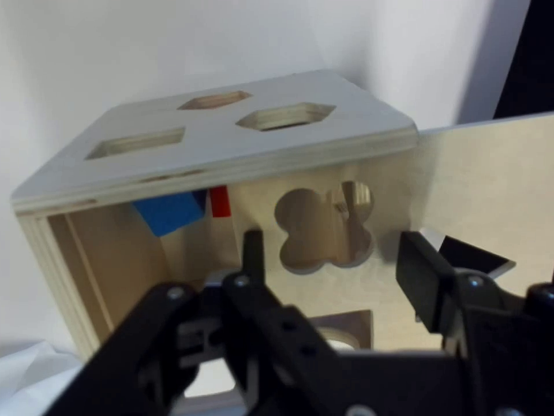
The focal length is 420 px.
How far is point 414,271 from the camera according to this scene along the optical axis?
15.6 cm

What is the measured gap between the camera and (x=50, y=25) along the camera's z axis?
9.55 inches

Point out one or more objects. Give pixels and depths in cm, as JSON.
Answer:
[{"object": "blue block", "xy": [172, 212], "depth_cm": 21.5}]

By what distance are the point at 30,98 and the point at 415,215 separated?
238 mm

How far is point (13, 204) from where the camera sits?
0.446 ft

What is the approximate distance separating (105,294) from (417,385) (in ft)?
0.434

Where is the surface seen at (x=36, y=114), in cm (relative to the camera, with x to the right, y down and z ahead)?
(-15.4, -5.9, 26.2)

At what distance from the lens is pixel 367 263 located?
17.6 centimetres

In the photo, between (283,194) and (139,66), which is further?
(139,66)

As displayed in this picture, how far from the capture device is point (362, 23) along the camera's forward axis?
0.263 m

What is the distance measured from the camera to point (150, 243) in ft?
0.848

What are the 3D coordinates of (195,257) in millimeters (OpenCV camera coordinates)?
(-59, 36, 305)

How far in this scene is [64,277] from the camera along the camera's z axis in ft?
0.486

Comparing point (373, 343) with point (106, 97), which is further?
point (106, 97)

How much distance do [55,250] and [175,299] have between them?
0.061 meters

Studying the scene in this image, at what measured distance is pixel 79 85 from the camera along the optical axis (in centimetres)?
25.8

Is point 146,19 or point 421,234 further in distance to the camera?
point 146,19

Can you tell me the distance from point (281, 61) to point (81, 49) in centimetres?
12.2
